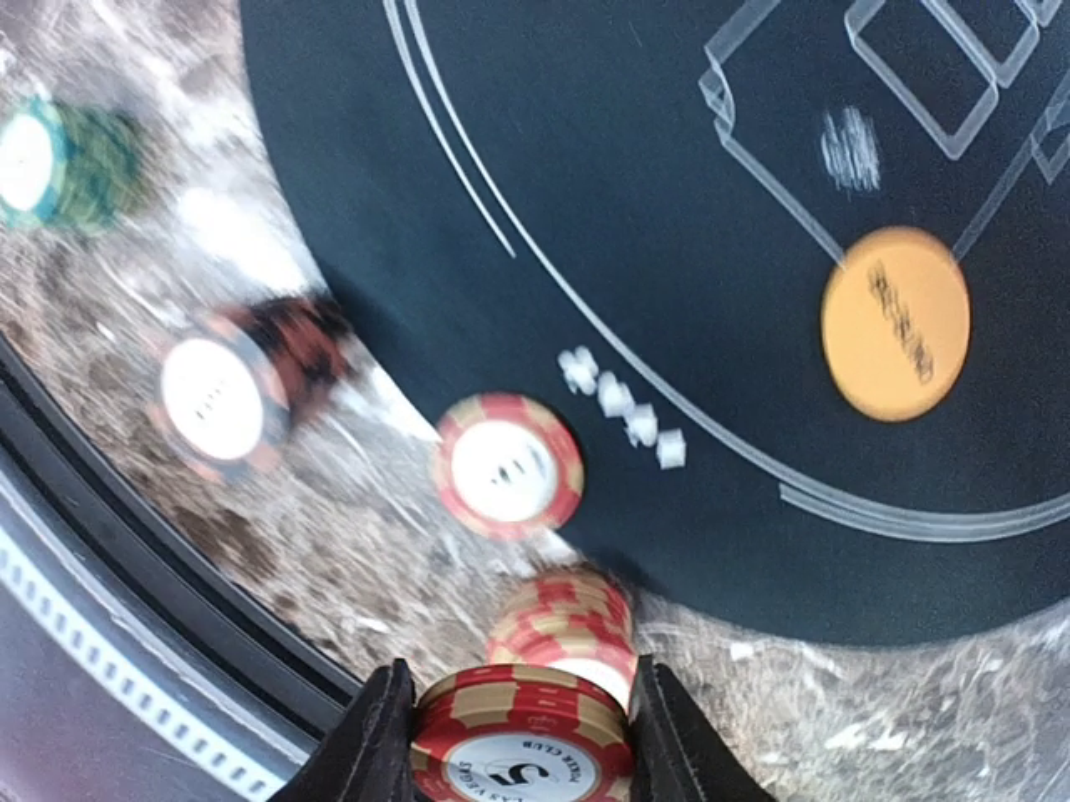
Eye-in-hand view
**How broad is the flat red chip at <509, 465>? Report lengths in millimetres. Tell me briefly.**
That'd be about 39 millimetres.

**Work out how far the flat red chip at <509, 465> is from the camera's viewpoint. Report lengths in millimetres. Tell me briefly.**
It's 150 millimetres away.

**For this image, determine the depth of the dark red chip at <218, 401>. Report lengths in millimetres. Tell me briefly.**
I'd estimate 117 millimetres.

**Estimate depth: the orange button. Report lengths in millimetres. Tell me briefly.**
130 millimetres or so.

